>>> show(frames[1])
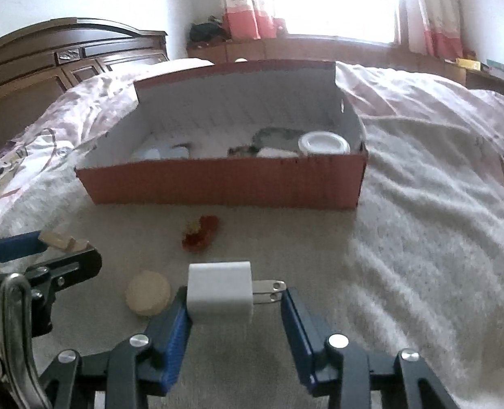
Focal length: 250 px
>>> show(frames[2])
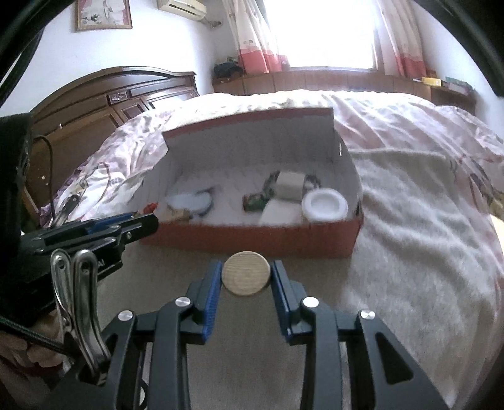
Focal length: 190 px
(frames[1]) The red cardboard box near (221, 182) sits 19.4 cm from the camera.
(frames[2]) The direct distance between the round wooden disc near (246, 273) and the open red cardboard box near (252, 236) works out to 5.3 cm.
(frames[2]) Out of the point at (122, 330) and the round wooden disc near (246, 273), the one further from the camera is the round wooden disc near (246, 273).
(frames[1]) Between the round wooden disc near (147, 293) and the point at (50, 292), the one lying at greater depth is the round wooden disc near (147, 293).
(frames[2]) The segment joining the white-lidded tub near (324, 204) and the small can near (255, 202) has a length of 9.1 cm.
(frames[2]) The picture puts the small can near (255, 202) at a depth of 22.6 cm.
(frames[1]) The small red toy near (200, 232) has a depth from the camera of 17.7 cm.
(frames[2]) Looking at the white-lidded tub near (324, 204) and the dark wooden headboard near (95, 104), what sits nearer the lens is the white-lidded tub.
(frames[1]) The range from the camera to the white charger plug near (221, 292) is 9.9 cm.
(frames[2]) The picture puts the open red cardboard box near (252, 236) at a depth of 16.4 cm.
